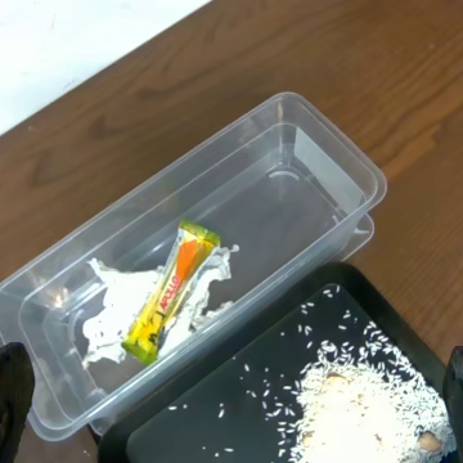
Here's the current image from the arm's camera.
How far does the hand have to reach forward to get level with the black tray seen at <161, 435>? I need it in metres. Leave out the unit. 0.19
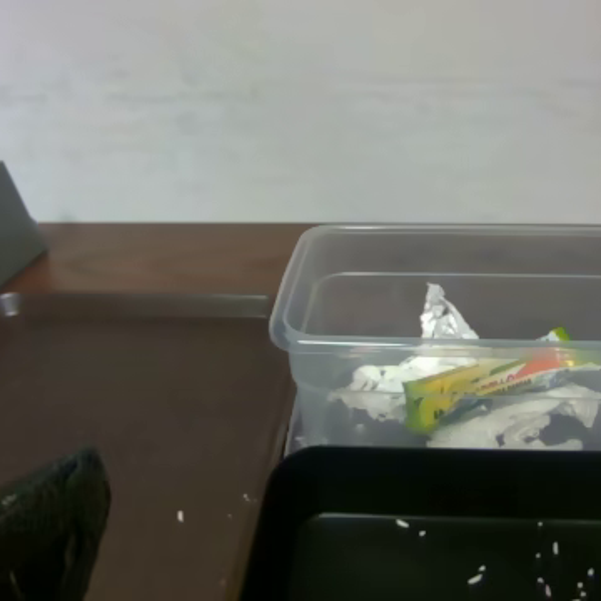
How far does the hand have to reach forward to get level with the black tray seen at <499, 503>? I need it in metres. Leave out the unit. 0.14
